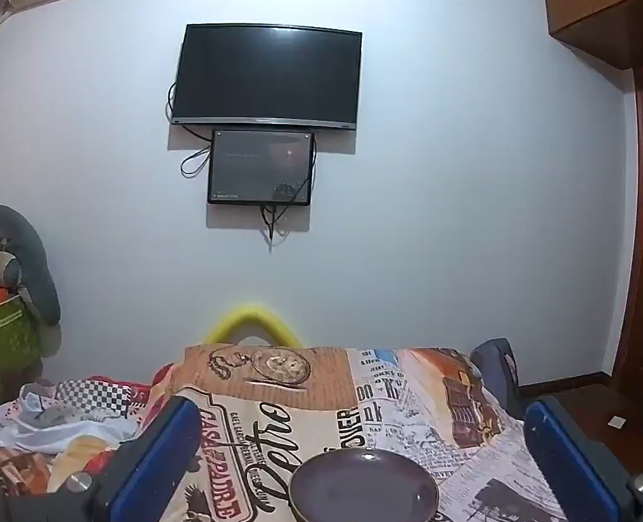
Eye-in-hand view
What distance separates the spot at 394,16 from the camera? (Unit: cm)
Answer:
around 149.3 cm
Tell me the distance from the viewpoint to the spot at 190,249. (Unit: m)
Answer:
around 1.504 m
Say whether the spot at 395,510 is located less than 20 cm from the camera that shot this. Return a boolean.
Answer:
false
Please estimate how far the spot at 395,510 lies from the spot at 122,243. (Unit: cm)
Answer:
around 143.7 cm
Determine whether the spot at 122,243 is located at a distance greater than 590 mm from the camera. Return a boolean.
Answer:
true
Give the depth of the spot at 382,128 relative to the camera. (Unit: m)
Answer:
around 1.555 m
